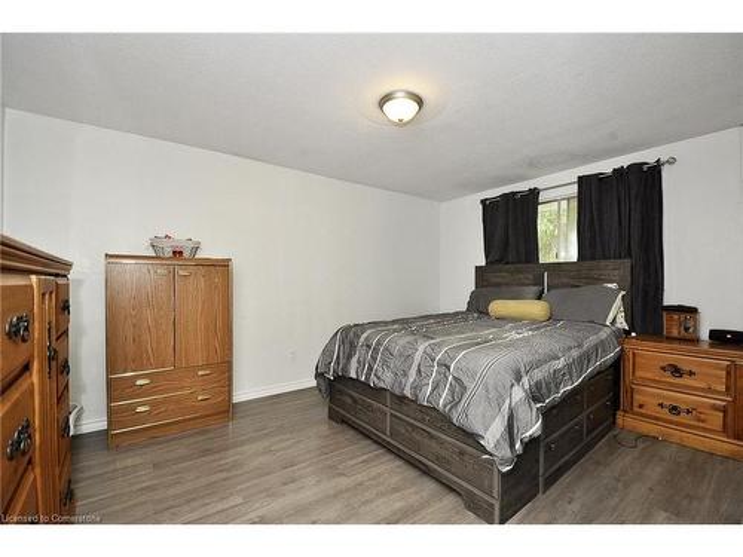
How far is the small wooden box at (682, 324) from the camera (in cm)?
256.2
